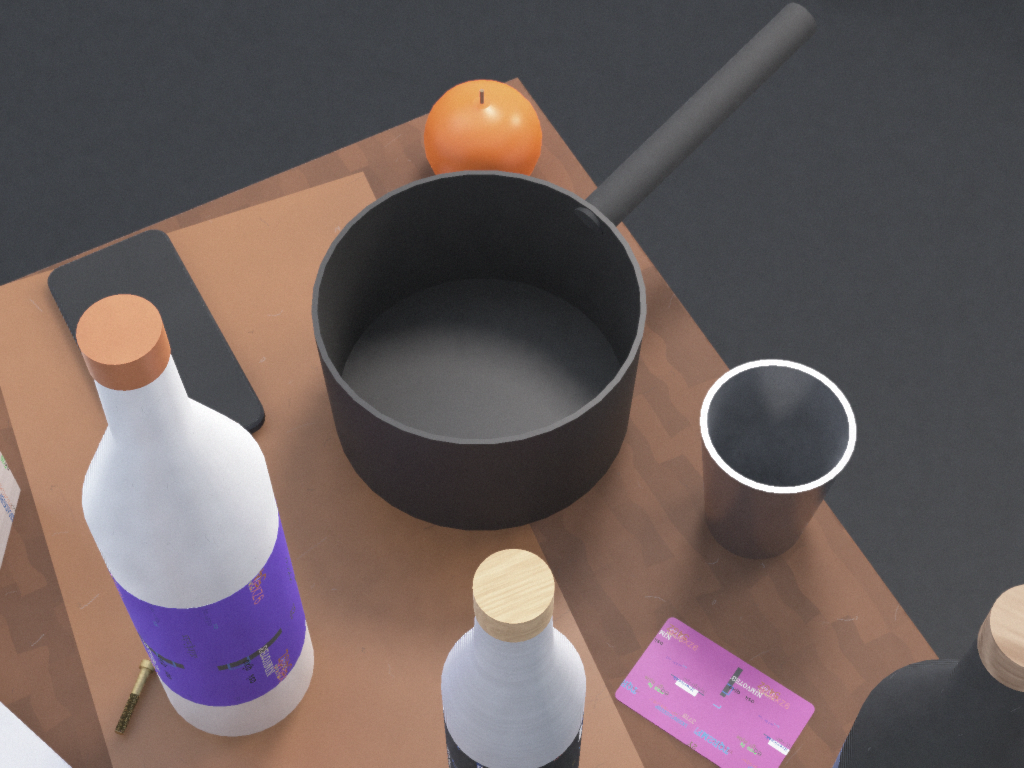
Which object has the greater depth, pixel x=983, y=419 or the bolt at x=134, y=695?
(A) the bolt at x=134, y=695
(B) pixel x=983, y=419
B

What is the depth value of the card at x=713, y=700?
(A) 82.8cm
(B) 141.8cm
A

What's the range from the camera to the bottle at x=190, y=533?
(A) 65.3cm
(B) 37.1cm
A

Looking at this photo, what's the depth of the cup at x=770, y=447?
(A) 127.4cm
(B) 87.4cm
B

